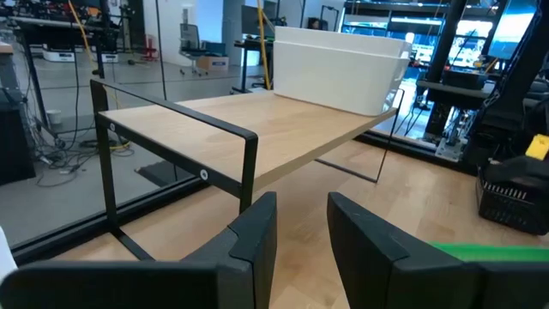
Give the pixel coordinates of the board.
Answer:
[251,126]

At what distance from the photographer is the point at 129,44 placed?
484.1 cm

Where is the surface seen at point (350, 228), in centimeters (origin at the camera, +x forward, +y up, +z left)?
(7.8, -2.0, -2.1)

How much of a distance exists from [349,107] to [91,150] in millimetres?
2610

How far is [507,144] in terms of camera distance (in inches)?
23.75

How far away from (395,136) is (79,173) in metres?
2.171

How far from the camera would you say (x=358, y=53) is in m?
0.366

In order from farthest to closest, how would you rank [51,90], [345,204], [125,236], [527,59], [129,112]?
[51,90] → [527,59] → [125,236] → [129,112] → [345,204]

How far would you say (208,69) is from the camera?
201.73 inches

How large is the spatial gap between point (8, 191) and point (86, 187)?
0.415 m

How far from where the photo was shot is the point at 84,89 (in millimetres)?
3428

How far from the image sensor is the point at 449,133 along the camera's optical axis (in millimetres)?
801

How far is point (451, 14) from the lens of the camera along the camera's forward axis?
984 millimetres

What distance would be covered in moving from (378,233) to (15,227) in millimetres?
1995

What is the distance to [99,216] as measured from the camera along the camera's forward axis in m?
0.325

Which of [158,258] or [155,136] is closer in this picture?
[155,136]

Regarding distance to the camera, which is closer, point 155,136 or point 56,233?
point 155,136

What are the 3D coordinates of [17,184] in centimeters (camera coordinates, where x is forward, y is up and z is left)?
(179.5, -18.1, 169.4)
